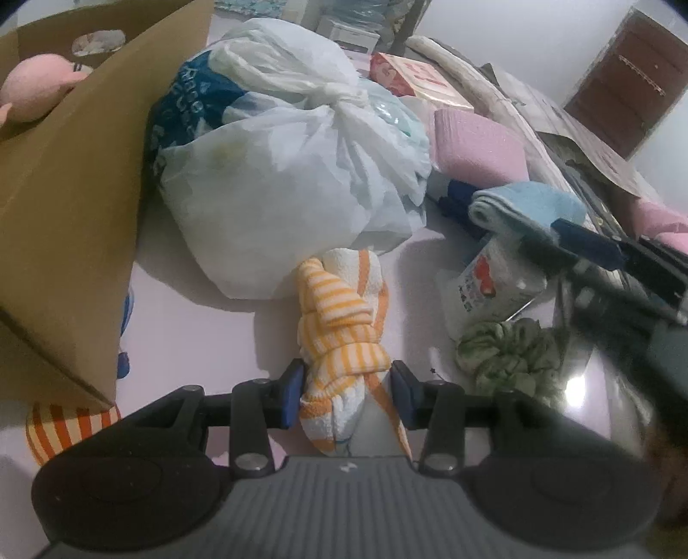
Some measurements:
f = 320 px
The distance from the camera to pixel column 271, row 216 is 5.6 in.
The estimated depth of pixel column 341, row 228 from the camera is 6.5 in.
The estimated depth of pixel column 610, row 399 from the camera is 9.2 in.
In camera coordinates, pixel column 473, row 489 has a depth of 2.0 in.
